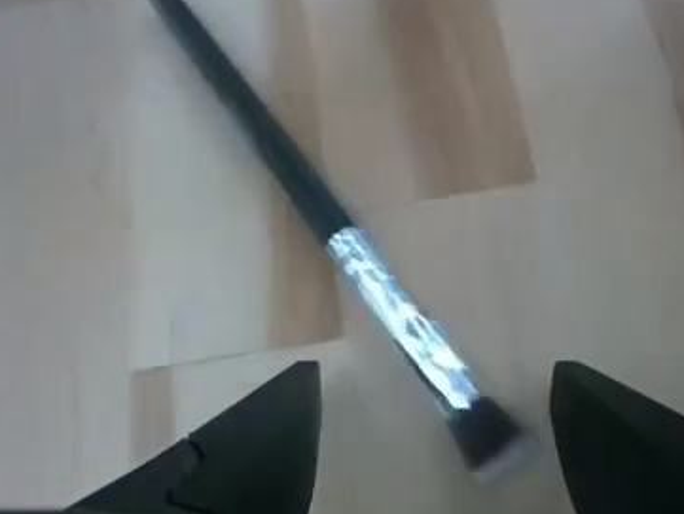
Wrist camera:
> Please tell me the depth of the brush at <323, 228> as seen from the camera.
126 mm
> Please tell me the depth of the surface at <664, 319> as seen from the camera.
110 mm
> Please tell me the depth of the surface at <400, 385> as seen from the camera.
115 mm
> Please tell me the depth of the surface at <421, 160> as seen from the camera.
130 mm
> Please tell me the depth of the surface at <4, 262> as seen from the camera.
141 mm
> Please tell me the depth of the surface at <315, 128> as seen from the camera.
138 mm
